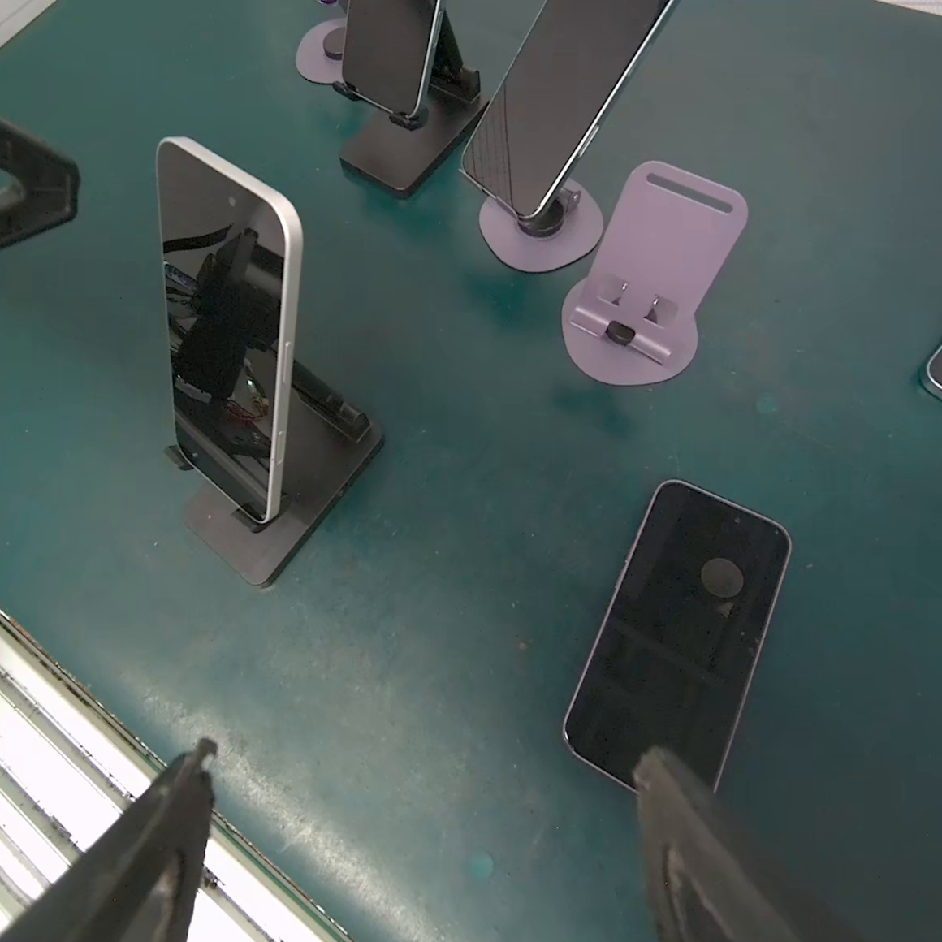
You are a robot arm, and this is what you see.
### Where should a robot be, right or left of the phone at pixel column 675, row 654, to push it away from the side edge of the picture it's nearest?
Right

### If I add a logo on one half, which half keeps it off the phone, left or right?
Left

